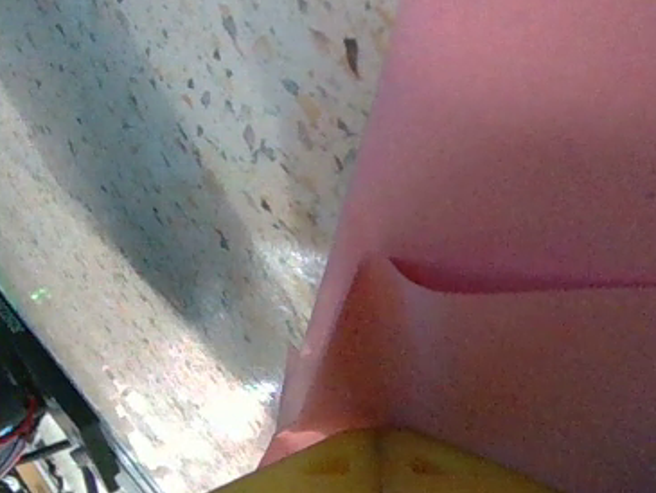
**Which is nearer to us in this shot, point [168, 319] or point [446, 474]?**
Point [446, 474].

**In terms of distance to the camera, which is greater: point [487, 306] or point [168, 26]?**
Point [168, 26].

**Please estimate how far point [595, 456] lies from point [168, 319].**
11.1 centimeters.

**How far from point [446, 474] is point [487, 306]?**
2.2 centimeters.

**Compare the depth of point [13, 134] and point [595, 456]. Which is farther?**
Point [13, 134].

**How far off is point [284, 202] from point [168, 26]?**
2.6 centimeters.

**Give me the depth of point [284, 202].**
8.7 centimeters.

